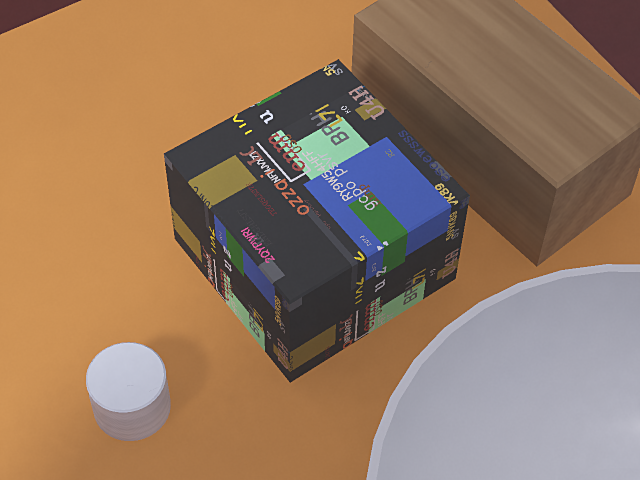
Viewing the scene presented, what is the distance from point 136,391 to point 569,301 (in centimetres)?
15.0

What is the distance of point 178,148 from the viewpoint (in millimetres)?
493

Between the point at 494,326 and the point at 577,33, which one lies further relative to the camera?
the point at 577,33

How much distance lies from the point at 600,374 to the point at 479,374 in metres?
0.046

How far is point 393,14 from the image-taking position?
0.534 metres

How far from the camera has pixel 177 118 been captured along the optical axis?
0.571 m

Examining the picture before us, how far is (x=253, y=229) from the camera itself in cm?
47.4

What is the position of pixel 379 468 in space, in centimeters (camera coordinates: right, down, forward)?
(1.8, 7.0, 43.1)

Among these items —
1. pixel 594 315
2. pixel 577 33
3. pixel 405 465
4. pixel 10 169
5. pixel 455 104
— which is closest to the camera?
pixel 405 465

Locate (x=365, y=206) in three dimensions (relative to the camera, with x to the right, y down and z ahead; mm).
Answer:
(16, -11, 480)

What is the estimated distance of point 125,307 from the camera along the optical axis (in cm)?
52.0

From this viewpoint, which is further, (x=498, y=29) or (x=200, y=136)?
(x=498, y=29)

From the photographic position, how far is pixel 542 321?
47.7cm

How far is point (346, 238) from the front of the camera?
0.472 m

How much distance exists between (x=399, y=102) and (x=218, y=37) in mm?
96

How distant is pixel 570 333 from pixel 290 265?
100 millimetres

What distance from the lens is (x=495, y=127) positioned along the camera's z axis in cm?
50.3
